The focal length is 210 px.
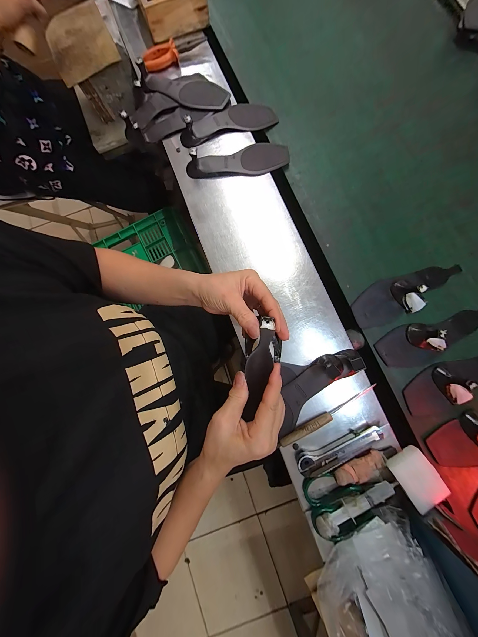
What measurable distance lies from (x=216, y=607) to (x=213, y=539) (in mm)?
345

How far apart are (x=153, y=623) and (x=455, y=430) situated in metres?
1.86

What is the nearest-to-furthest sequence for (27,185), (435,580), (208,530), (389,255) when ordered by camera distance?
(435,580) < (389,255) < (27,185) < (208,530)

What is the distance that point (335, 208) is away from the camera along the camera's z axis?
46.6 centimetres

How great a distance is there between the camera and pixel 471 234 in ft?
1.45

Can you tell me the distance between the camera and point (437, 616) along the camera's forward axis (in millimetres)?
270

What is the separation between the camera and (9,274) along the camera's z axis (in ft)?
0.57

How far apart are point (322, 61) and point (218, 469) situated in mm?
893

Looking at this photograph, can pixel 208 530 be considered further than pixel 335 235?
Yes

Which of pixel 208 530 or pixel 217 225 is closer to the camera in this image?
pixel 217 225

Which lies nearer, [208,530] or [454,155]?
[454,155]

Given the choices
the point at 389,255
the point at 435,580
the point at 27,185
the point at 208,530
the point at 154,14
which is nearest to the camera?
the point at 435,580

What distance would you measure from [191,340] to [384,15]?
0.96 meters

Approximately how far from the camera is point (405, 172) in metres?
0.47

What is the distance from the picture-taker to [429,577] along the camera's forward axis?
0.29m

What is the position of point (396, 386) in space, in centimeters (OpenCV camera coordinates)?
(29.8, 12.6, 40.6)

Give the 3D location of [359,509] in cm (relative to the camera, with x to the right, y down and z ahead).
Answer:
(19.1, 30.2, 34.4)

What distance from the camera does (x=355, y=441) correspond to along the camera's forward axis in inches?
14.47

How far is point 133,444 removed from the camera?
0.704 feet

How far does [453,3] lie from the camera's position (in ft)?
1.72

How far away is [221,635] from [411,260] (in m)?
1.98

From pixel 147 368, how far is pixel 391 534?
1.395 feet

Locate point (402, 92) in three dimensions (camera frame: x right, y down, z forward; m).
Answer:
(0.391, -0.541, 0.497)
